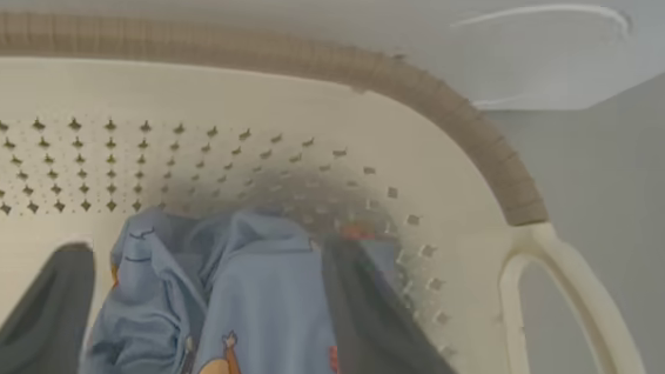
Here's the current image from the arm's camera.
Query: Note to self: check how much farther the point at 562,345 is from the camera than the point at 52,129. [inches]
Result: 6.4
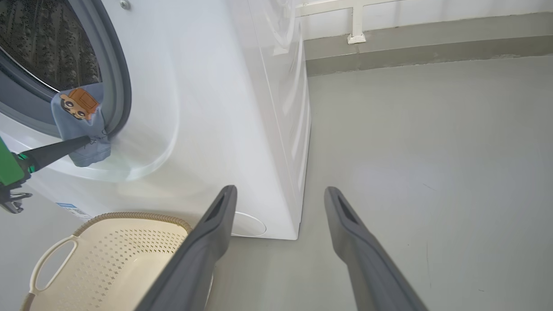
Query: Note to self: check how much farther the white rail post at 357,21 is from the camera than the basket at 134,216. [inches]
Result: 16.5
